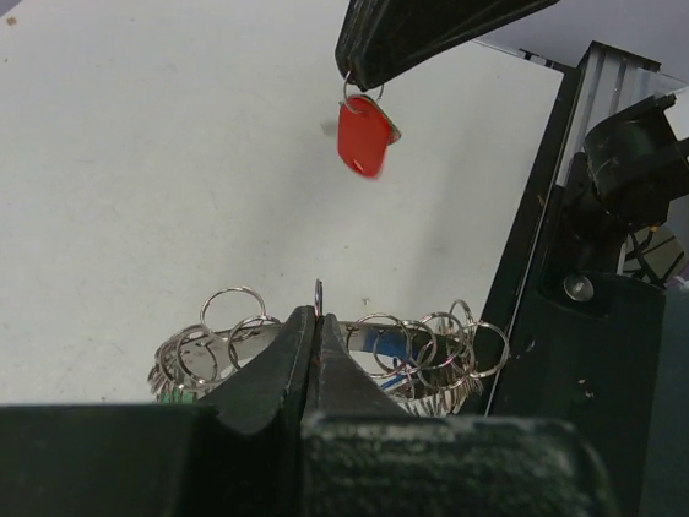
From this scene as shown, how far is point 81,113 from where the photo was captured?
0.55 metres

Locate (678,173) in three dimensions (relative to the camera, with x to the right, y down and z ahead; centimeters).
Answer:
(26.3, -6.7, 38.4)

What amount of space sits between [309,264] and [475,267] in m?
0.17

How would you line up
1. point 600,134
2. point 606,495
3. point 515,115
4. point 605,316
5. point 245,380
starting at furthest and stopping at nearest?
point 515,115 > point 605,316 > point 600,134 > point 245,380 > point 606,495

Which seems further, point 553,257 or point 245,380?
point 553,257

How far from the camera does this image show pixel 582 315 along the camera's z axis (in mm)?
470

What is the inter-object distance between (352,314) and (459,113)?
295mm

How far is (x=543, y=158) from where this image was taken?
56.6cm

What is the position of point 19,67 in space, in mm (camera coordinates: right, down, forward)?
(-395, -232, 571)

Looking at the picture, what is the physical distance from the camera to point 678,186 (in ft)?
1.30

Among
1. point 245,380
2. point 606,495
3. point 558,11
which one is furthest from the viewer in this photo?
point 558,11

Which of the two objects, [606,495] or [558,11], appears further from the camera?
[558,11]

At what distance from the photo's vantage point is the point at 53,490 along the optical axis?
0.097 feet

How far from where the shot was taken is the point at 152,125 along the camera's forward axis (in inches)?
21.45

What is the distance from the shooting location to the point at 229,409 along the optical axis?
75 mm

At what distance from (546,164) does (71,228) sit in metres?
0.52

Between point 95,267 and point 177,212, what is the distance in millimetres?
95

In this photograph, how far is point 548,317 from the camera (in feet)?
1.53

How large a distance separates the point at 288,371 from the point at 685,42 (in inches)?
29.18

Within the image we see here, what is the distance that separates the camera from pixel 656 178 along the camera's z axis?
39.2 cm

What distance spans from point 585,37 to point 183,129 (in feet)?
1.77

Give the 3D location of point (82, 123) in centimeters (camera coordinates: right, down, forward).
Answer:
(-29.8, -15.4, 53.9)
